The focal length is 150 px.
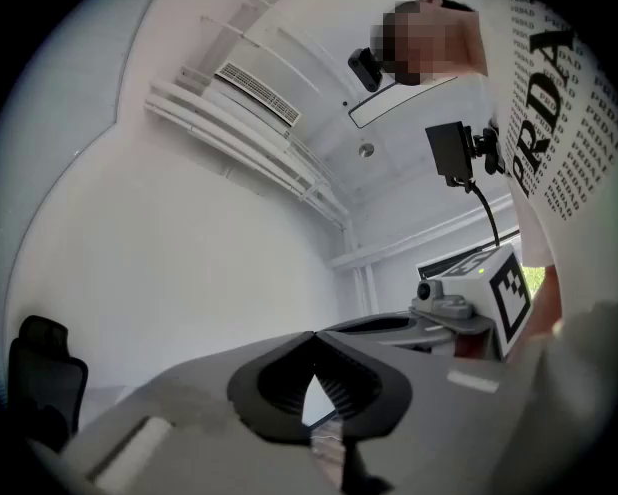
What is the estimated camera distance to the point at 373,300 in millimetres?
1953

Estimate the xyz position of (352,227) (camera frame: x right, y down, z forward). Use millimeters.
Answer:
(736, -341, 2490)

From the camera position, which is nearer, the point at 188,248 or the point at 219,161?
the point at 188,248

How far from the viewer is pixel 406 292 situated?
1.81 metres

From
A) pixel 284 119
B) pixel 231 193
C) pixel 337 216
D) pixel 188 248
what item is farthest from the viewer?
pixel 337 216

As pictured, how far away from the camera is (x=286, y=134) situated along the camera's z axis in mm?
1659

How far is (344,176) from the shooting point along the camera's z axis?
238.6cm

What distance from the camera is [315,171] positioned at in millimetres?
1953

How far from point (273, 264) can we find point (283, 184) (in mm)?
1007

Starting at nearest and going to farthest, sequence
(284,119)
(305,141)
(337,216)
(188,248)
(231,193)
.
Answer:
(188,248), (284,119), (231,193), (305,141), (337,216)

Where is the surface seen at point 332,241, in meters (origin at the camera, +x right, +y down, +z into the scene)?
(0.431, -0.111, 2.739)

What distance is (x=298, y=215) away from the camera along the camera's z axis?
2.28 meters

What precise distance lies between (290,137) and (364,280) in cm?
224.9

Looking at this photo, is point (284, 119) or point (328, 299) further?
point (328, 299)

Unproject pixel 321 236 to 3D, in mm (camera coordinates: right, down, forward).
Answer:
(211, -187, 2536)

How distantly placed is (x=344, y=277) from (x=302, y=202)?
56.81 inches

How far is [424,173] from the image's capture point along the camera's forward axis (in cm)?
205.1

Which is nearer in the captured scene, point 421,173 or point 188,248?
point 188,248

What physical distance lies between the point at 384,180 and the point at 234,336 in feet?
10.11

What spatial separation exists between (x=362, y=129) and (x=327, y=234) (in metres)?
1.76

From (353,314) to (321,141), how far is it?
2.57 metres

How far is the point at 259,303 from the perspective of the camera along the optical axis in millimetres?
1313

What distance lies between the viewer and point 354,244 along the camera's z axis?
2359 mm
